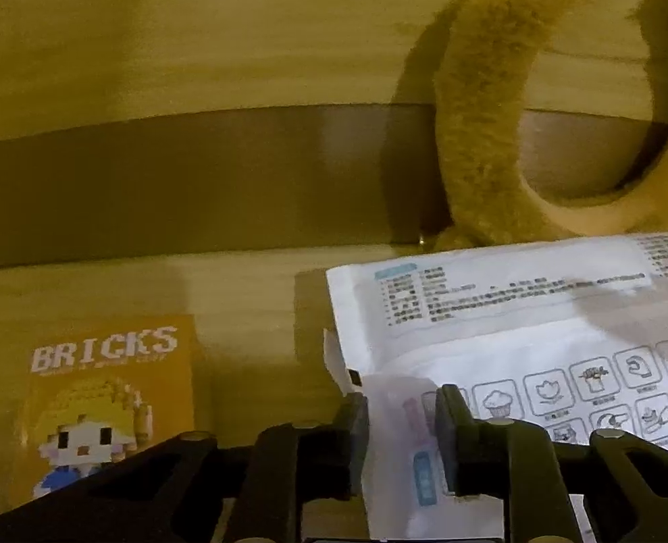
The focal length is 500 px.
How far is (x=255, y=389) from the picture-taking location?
0.746 ft

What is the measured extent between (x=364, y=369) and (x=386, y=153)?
125 mm

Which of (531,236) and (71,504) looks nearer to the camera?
(71,504)

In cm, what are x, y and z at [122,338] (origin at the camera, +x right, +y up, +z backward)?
(-8.6, -2.6, -19.2)

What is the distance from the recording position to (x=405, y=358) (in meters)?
0.169

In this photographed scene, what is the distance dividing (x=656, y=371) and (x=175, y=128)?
0.239 m

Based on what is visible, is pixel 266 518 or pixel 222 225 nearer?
pixel 266 518

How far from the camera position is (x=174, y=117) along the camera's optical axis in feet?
0.758

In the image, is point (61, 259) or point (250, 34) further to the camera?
point (61, 259)

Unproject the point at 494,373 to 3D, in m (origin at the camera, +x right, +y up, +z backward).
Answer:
(0.054, -0.035, -0.163)

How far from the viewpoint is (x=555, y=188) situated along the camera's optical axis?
269 mm

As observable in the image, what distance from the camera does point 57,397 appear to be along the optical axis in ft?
0.557

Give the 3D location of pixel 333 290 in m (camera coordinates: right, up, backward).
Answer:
(0.000, -0.007, -0.195)

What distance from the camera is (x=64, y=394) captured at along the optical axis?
0.171m

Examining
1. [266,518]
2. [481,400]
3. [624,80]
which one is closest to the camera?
[266,518]

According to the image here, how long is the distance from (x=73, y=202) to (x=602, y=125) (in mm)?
297

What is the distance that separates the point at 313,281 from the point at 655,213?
194mm

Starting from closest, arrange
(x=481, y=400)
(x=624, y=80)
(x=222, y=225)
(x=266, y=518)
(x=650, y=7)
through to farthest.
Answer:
(x=266, y=518) < (x=481, y=400) < (x=650, y=7) < (x=624, y=80) < (x=222, y=225)

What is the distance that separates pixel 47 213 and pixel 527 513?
0.944 feet

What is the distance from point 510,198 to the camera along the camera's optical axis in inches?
8.69

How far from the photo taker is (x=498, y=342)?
169mm

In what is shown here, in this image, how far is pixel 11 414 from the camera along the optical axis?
0.215 metres
